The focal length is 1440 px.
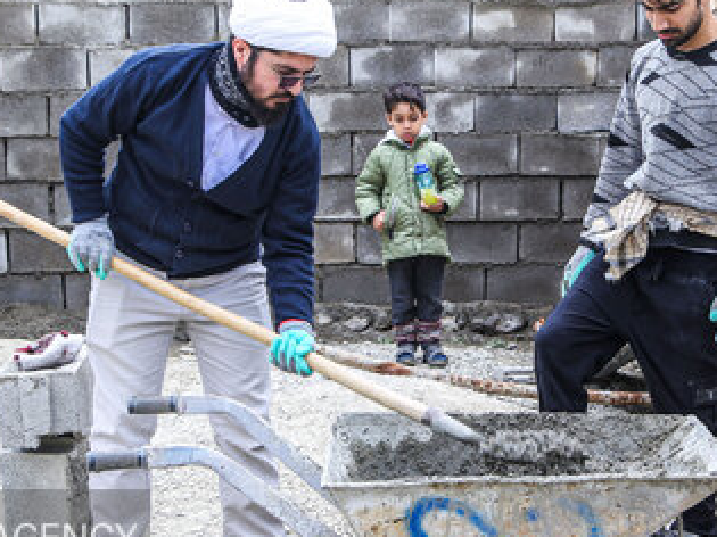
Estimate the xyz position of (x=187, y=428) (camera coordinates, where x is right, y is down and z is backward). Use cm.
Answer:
(-69, 65, -584)

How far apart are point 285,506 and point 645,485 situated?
87cm

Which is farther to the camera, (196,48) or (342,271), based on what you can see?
(342,271)

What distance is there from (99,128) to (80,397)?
0.83 metres

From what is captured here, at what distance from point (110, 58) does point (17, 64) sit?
1.67ft

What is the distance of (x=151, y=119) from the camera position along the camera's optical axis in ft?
13.1

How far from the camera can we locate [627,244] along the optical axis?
404 centimetres

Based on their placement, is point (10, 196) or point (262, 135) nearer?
point (262, 135)

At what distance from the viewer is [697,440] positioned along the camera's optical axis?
356cm

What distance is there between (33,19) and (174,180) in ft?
13.7

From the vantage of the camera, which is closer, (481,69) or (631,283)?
(631,283)

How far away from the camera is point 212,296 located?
421 cm

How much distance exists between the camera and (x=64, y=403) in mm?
4290

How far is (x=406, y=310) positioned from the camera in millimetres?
7680

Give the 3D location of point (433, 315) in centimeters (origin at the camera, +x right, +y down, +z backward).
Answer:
(40, 25, -765)

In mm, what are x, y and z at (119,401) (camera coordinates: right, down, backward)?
(-698, 389, -4193)

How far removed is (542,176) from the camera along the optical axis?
8251 millimetres

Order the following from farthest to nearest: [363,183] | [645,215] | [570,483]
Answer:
[363,183] → [645,215] → [570,483]

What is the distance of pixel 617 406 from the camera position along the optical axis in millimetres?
6023

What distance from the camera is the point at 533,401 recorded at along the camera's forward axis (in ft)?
20.5

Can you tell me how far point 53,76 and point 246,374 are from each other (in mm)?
4121

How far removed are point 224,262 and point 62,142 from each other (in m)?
0.58

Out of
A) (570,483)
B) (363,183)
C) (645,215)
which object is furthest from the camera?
(363,183)
